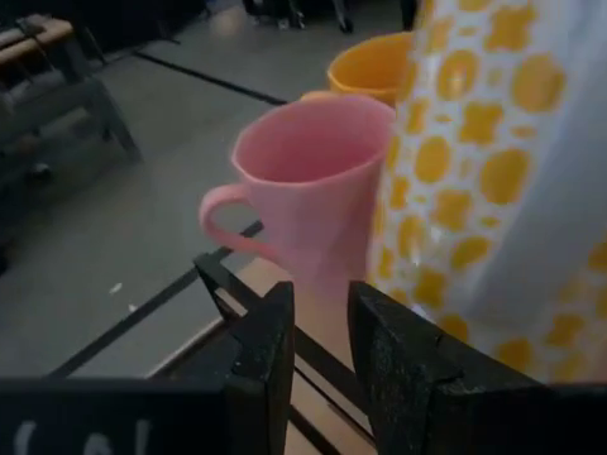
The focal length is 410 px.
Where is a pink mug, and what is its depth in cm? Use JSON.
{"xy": [310, 190], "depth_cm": 18.7}
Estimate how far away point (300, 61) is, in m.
3.217
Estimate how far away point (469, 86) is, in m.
0.096
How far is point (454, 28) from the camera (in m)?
0.095
